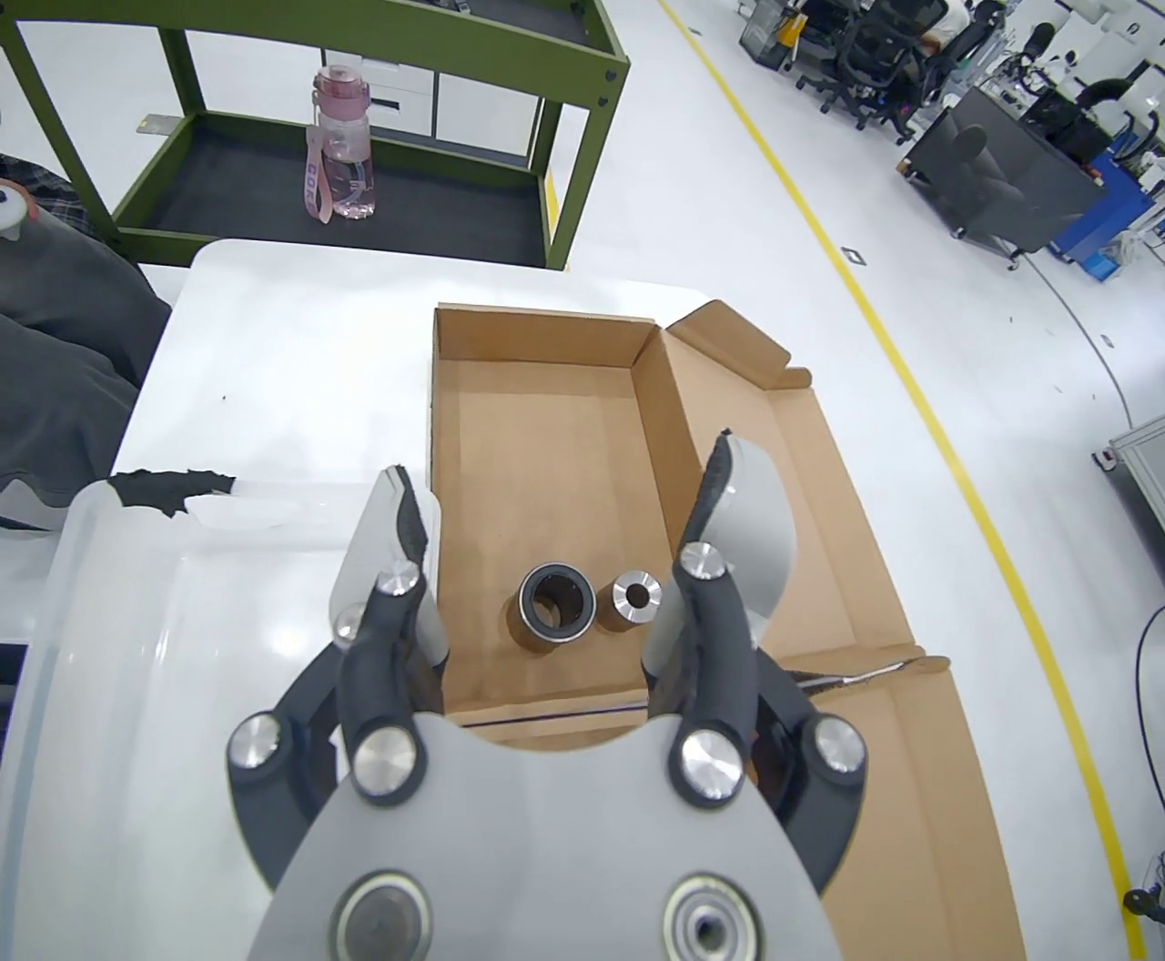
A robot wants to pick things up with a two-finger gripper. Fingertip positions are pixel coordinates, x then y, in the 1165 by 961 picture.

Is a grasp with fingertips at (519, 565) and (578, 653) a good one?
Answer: Yes

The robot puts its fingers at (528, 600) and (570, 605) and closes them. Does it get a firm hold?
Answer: No

